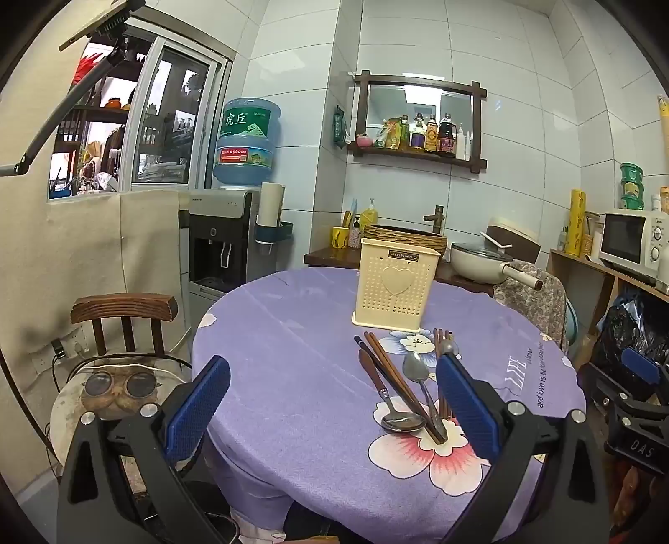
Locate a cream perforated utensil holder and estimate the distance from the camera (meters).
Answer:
(395, 288), 0.445 meters

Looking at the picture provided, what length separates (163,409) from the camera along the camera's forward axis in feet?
0.21

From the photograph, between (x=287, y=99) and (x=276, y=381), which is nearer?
(x=276, y=381)

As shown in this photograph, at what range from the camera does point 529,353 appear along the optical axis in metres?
0.38

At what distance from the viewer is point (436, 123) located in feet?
3.59

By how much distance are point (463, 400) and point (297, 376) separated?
263 millimetres

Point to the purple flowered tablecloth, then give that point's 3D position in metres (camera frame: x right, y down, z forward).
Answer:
(293,356), at (-0.058, 0.106, 0.353)

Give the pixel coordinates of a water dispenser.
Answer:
(222, 238)

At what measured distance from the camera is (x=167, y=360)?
1.415 ft

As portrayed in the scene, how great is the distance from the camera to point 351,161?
1.36m

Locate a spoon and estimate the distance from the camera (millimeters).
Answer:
(402, 421), 230 millimeters

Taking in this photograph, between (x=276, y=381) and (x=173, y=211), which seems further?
(x=173, y=211)

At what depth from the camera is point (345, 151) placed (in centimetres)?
130.7

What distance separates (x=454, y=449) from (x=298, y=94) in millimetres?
1326

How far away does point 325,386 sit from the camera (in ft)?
0.98

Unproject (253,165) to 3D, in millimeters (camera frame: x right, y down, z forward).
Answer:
(-320, -467, 915)

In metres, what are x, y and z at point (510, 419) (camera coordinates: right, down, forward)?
(0.053, 0.041, 0.055)

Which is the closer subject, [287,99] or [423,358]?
[423,358]

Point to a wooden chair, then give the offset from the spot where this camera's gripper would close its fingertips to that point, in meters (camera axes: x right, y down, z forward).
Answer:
(126, 318), offset (-0.443, 0.043, 0.280)

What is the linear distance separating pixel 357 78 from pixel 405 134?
0.50 metres

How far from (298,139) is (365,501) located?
3.973 ft

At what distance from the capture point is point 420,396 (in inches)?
11.34
